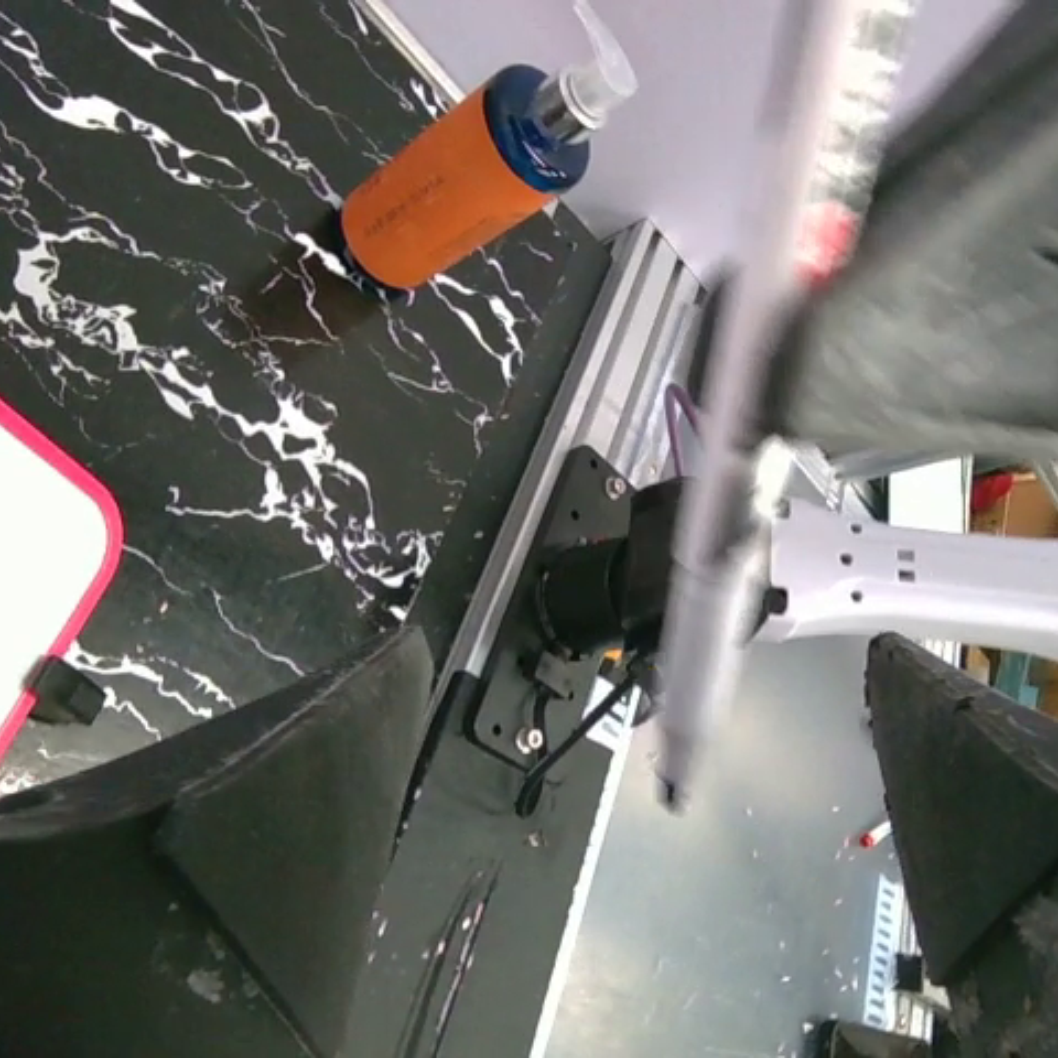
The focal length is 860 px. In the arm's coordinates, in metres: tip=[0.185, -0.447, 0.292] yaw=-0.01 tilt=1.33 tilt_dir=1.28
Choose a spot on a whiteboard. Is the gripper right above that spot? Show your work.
Whiteboard: at (34, 530)
Spot straight below the gripper: (94, 744)
Error right in the image ≈ -0.047 m
Error up in the image ≈ 0.061 m
Image right, in the arm's axes = (cos(yaw), sin(yaw)) = (cos(-0.01), sin(-0.01)) = (1.000, -0.010)
Image up, in the arm's axes = (-sin(yaw), cos(yaw)) = (0.010, 1.000)
Move = error right × image right + error up × image up = -0.047 × (1.000, -0.010) + 0.061 × (0.010, 1.000) = (-0.046, 0.061) m
Target = tip + move = (0.185, -0.447) + (-0.046, 0.061) = (0.139, -0.386) m
Distance to move = √((-0.046)² + 0.061²) = 0.076 m
Lined up (within 0.02 m)? 0.076 ≥ 0.02, so no
